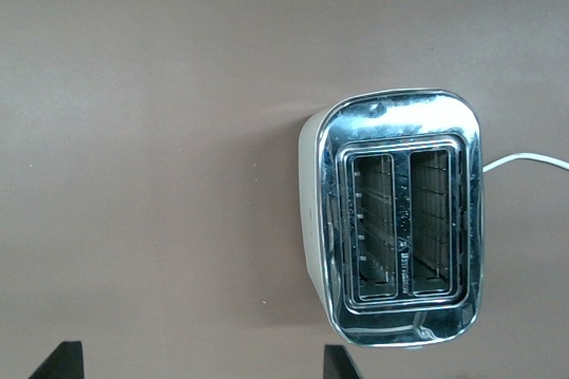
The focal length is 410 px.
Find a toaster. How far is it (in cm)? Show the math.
Location: (400, 229)
Opposite edges: (390, 90), (390, 345)
Size in the image = 345 - 90 = 255 px
Real size: about 24.5 cm
Distance from the camera = focal length * real size / size in the image = 410 * 24.5 / 255 = 39.4 cm
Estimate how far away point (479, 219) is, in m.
0.379
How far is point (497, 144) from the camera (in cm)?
54.3
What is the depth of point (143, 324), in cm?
59.9
